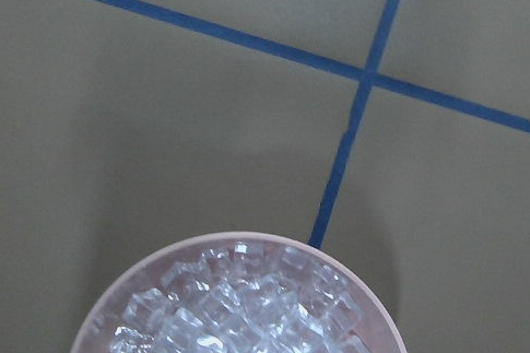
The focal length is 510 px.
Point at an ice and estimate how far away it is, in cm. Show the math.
Position in the image: (150, 306)
Edges: (135, 327), (160, 291)
Apparent size = √((160 - 135)² + (327 - 291)²) = 44 px
Actual size ≈ 2.7 cm
Depth = focal length · actual size / apparent size = 510 · 2.7 / 44 = 31.3 cm
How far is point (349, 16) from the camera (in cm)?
38.4
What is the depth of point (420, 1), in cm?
38.3
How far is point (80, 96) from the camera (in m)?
0.385
